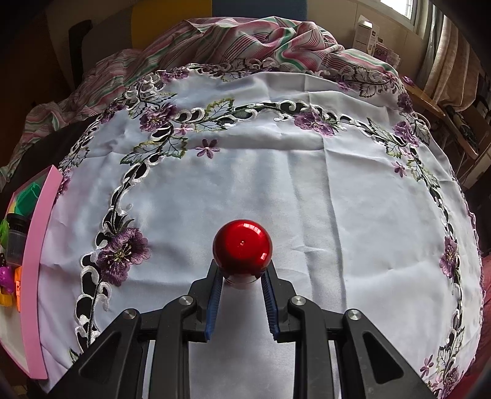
Operator: Let's figure out how wide the red round-topped cylinder at (242, 245) is. Answer in a sentence.
Robot: The real width of the red round-topped cylinder at (242, 245) is roughly 3 cm.
Operator: What depth would a depth sensor at the camera report for the red round-topped cylinder at (242, 245)? Answer in a sentence.
Robot: The depth of the red round-topped cylinder at (242, 245) is 9 cm.
